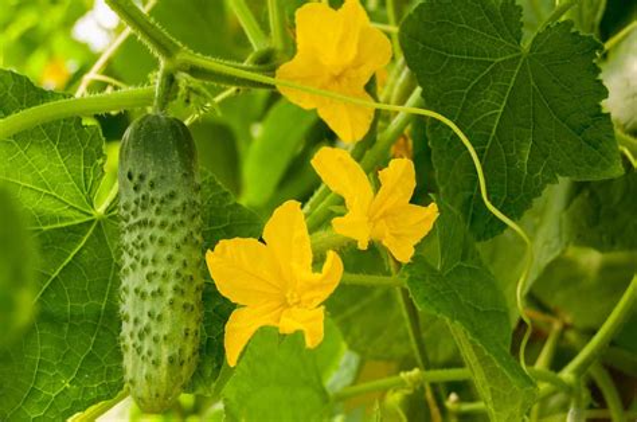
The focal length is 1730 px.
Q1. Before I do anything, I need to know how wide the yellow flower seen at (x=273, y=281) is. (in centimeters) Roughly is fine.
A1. 4 cm.

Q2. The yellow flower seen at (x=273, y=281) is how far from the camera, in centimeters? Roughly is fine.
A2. 60 cm.

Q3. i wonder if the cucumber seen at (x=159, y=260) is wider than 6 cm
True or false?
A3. False.

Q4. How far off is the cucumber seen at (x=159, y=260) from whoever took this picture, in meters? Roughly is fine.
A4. 0.60 m.

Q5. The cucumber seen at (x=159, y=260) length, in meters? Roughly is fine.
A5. 0.10 m.

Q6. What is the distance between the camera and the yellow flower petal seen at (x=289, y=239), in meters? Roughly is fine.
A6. 0.60 m.

